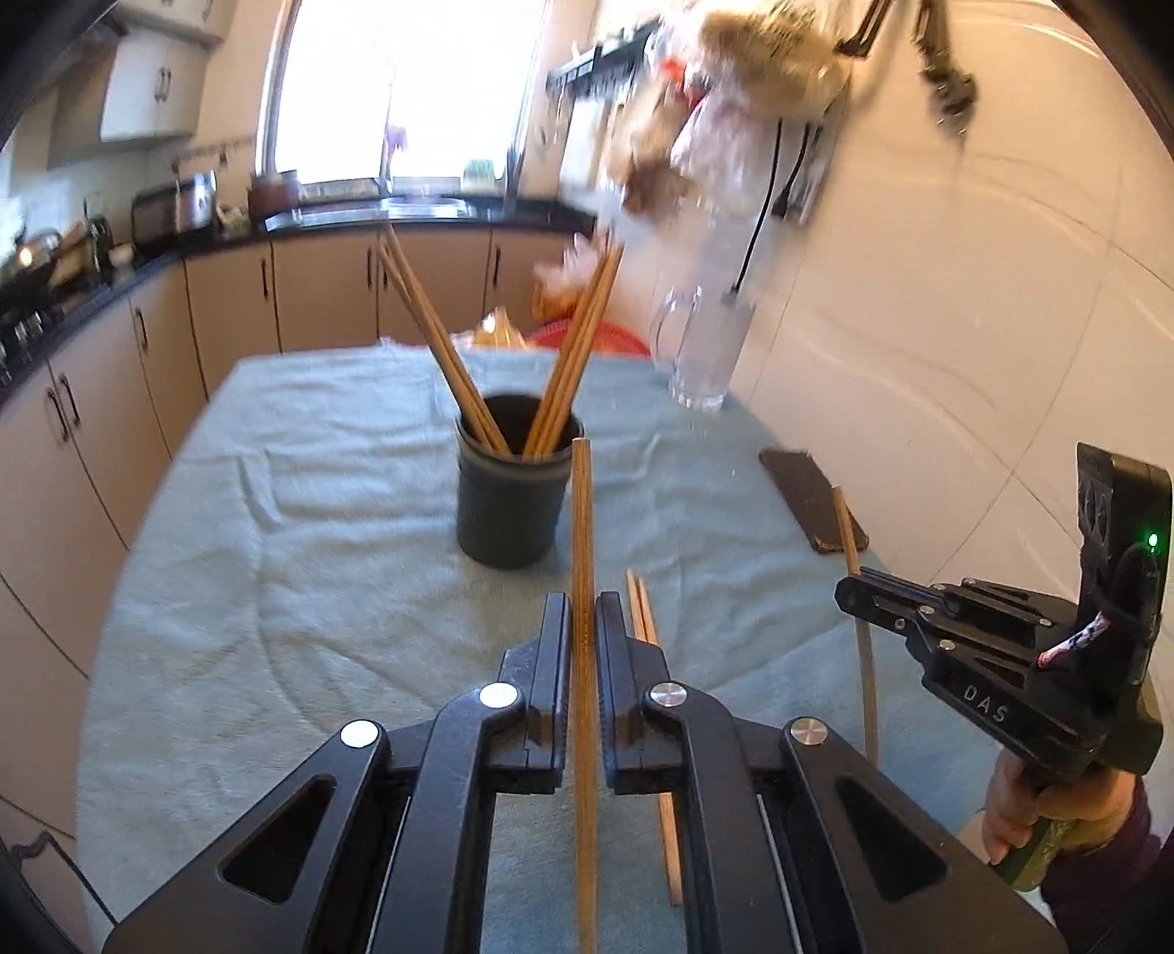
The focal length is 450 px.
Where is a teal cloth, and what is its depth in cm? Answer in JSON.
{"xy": [299, 591], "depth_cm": 25.9}
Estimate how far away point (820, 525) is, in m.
0.42
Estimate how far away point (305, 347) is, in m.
1.29
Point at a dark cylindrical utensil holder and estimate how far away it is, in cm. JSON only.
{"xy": [507, 498], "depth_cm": 27.4}
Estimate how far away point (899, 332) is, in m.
0.46
